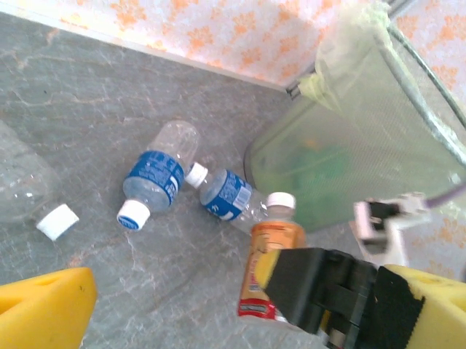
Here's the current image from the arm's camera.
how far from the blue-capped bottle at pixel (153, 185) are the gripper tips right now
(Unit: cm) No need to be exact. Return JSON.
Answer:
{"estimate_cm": 24}
